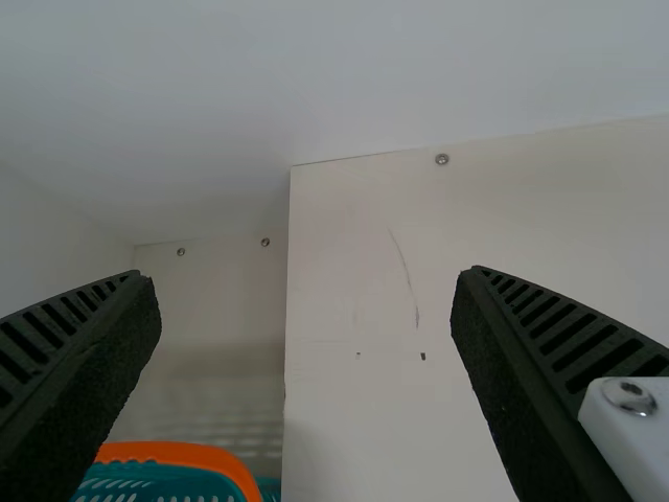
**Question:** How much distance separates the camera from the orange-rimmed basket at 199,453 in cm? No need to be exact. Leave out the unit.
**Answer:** 32

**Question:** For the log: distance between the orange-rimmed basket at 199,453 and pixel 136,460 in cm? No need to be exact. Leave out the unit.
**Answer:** 5

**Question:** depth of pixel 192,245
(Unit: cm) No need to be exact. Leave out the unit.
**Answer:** 64

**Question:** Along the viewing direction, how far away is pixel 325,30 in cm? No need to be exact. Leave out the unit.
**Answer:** 32

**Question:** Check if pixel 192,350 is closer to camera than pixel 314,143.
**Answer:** no

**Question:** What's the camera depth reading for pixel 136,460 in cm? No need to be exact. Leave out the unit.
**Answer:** 32

